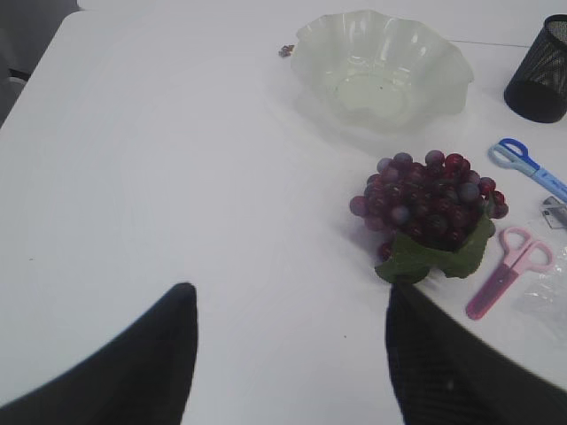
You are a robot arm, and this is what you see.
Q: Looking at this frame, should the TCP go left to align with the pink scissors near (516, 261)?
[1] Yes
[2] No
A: [2]
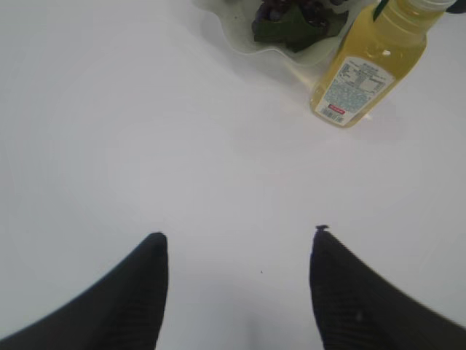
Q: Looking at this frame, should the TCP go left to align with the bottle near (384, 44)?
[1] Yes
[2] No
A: [2]
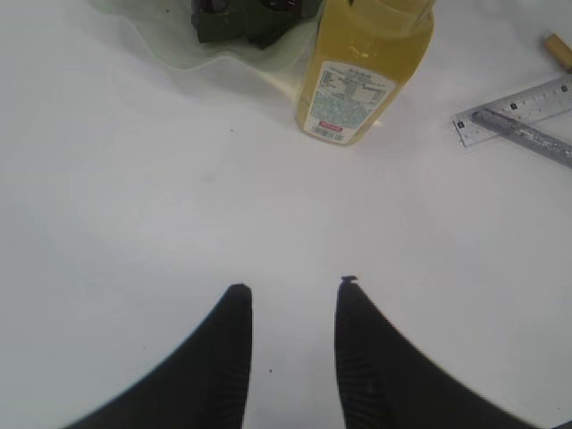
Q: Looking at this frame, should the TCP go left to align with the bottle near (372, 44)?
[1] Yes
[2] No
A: [2]
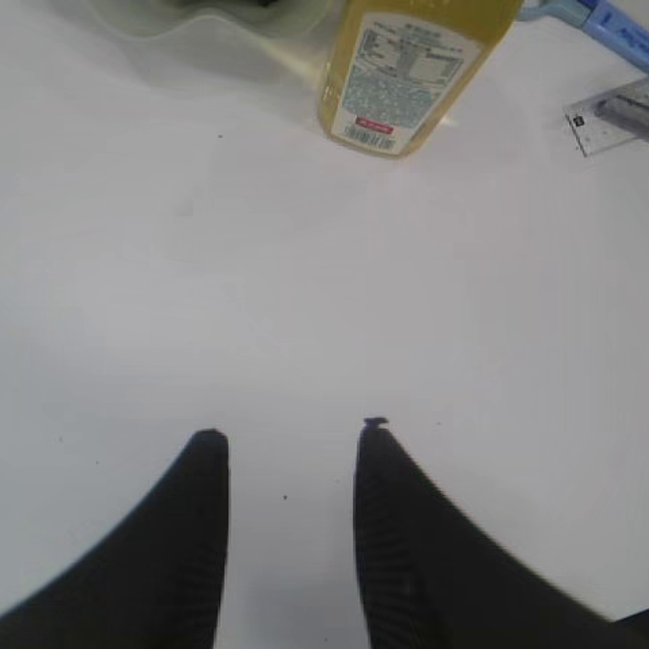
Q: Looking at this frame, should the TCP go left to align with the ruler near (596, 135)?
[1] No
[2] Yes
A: [1]
